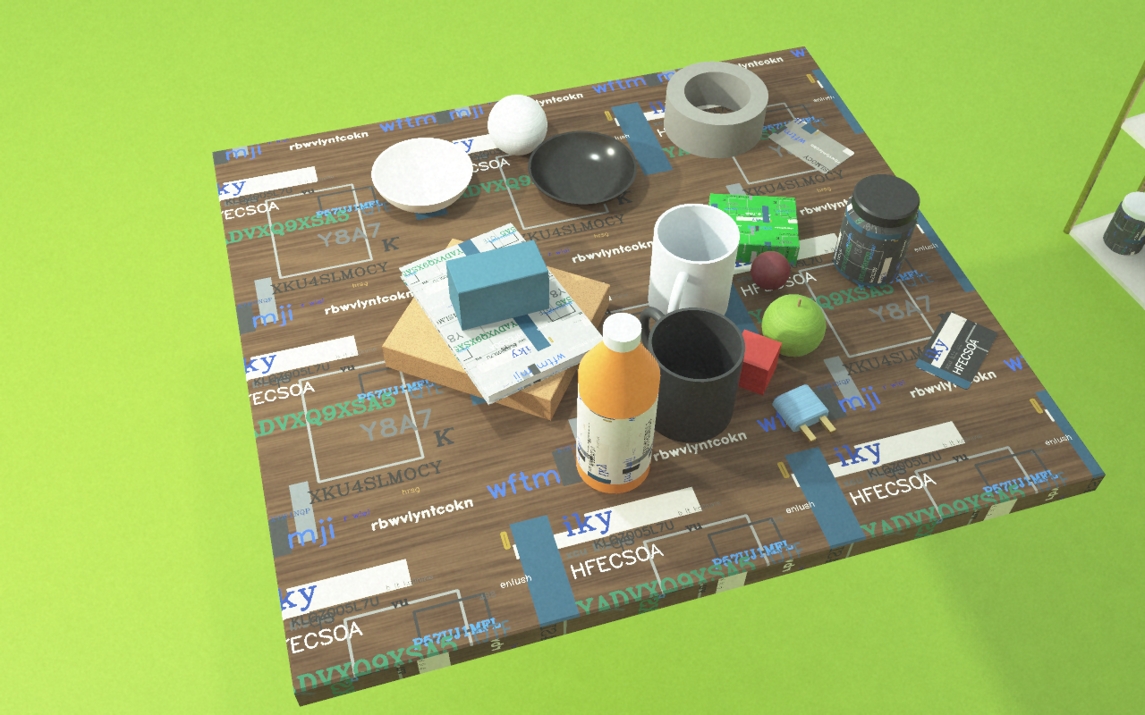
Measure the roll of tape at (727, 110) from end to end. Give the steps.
Physical span: about 11.1 cm
Opposite edges: (666, 105), (765, 114)
Apparent span = sqrt((765 - 666)^2 + (114 - 105)^2) = 99 px
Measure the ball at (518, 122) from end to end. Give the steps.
Physical span: about 6.5 cm
Opposite edges: (496, 145), (538, 103)
Apparent span = sqrt((538 - 496)^2 + (145 - 103)^2) = 59 px
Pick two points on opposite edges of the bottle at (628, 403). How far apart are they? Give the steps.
Physical span: about 6.4 cm
Opposite edges: (578, 402), (657, 404)
Apparent span = sqrt((657 - 578)^2 + (404 - 402)^2) = 79 px
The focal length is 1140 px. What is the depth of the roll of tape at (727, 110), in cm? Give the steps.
Distance from the camera = focal length * physical span / apparent span = 1140 * 11.1 / 99 = 127.8 cm
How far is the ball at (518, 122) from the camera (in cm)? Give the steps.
Distance from the camera = focal length * physical span / apparent span = 1140 * 6.5 / 59 = 125.6 cm
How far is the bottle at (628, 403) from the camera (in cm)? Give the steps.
Distance from the camera = focal length * physical span / apparent span = 1140 * 6.4 / 79 = 92.4 cm
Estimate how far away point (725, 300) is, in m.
1.133
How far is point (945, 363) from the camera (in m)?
1.115
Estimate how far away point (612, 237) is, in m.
1.221
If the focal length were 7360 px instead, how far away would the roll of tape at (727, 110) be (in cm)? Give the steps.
Distance from the camera = focal length * physical span / apparent span = 7360 * 11.1 / 99 = 825.2 cm
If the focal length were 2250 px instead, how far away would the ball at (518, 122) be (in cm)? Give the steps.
Distance from the camera = focal length * physical span / apparent span = 2250 * 6.5 / 59 = 247.9 cm
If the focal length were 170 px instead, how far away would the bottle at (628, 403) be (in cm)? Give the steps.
Distance from the camera = focal length * physical span / apparent span = 170 * 6.4 / 79 = 13.8 cm
